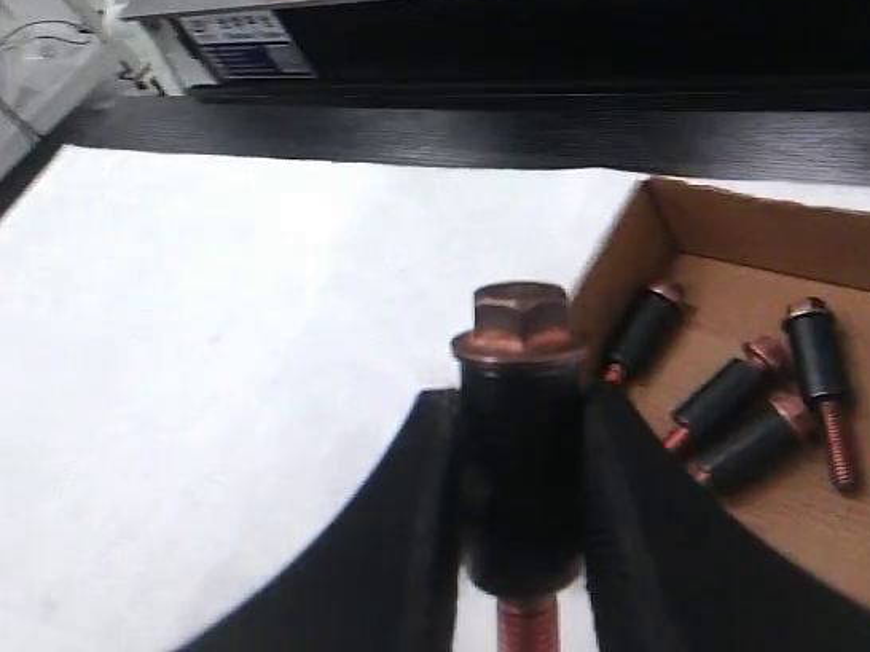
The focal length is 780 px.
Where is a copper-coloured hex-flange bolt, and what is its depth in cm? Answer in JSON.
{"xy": [744, 377], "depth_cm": 30.5}
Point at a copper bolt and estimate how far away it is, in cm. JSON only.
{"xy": [529, 624], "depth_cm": 11.1}
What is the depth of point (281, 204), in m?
0.50
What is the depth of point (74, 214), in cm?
58.4
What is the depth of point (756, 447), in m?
0.29
